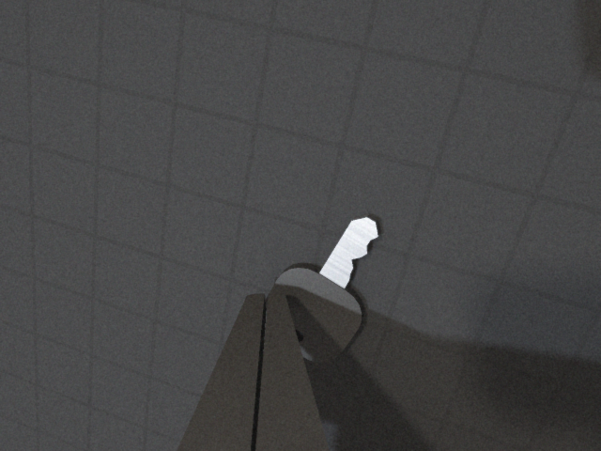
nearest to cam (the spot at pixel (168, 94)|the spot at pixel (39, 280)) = The spot at pixel (168, 94)
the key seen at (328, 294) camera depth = 132 millimeters
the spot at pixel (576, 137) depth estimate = 107 millimeters
